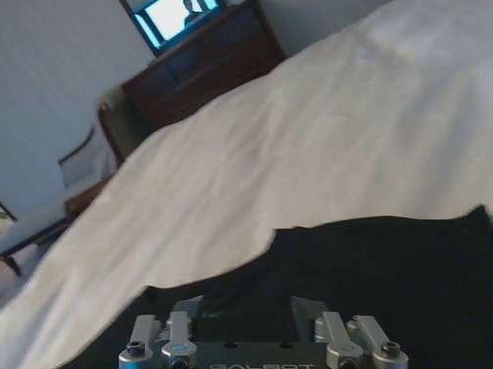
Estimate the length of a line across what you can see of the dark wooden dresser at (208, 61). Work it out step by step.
True size ~ 112.5 cm
Edge pixels: (133, 103), (270, 28)
Size in pixels = sqrt((270 - 133)**2 + (103 - 28)**2) = 156 px
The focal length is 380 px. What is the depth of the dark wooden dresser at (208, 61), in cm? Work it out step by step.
Depth = focal length * true size / size in pixels = 380 * 112.5 / 156 = 274.0 cm
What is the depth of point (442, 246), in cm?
28.0
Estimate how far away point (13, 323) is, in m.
0.588
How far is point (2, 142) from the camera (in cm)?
366.3
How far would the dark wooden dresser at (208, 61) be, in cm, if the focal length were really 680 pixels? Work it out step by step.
Depth = focal length * true size / size in pixels = 680 * 112.5 / 156 = 490.4 cm
